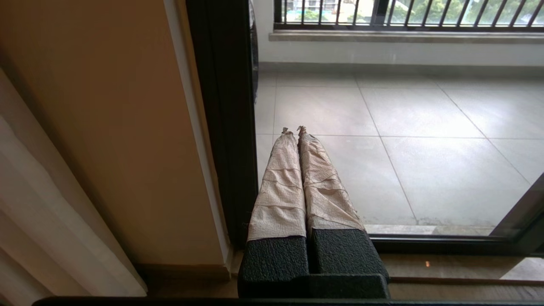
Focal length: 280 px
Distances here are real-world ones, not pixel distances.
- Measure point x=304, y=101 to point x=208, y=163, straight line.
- about 1.28 m
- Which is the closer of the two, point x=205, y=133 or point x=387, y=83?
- point x=205, y=133
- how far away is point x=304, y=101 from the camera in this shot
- about 1.79 m
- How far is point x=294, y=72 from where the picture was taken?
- about 2.06 m
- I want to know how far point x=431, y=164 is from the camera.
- about 1.40 m
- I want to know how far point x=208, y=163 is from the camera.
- about 0.62 m
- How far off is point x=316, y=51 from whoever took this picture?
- about 2.11 m
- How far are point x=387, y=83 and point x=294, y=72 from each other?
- about 0.67 m
